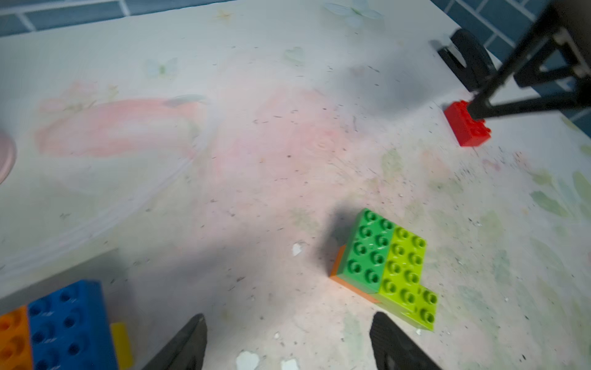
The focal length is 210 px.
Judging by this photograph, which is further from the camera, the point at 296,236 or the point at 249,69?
the point at 249,69

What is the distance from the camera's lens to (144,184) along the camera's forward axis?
216 millimetres

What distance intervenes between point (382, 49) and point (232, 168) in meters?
0.335

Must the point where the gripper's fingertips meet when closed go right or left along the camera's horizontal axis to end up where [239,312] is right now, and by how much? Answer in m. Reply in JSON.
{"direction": "left", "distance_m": 0.044}

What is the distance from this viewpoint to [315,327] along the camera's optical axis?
0.186 m

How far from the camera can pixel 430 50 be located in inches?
15.04

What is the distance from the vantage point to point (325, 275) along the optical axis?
0.205 metres

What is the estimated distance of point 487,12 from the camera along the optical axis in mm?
438

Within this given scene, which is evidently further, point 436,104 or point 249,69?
point 436,104

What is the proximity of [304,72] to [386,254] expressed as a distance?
26.6cm

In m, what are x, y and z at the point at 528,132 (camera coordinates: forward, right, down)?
(0.332, 0.385, -0.099)

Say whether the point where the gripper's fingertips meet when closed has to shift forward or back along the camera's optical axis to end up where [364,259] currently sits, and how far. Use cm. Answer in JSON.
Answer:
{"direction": "forward", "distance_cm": 8.2}

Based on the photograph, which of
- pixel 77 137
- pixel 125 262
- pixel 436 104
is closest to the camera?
pixel 125 262

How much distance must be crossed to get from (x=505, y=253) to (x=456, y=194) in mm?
79

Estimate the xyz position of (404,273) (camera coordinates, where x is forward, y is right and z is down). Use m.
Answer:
(0.178, 0.099, 0.061)

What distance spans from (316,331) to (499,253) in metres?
0.233

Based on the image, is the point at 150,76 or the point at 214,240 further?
the point at 150,76

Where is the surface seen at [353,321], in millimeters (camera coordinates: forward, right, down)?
(193, 60, 107)

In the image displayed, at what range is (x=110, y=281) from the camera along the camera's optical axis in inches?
7.06

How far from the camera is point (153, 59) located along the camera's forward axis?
0.929 feet

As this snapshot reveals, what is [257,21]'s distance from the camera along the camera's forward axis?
34.6 centimetres

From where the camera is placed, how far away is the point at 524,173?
0.296 m

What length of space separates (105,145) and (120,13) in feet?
0.814

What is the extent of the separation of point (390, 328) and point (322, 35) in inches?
16.15

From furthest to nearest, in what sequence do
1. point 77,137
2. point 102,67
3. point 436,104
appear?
point 436,104 > point 102,67 > point 77,137

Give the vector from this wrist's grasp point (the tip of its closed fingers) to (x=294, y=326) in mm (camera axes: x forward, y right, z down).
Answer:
(89, 5, 56)

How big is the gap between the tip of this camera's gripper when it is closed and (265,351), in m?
0.108
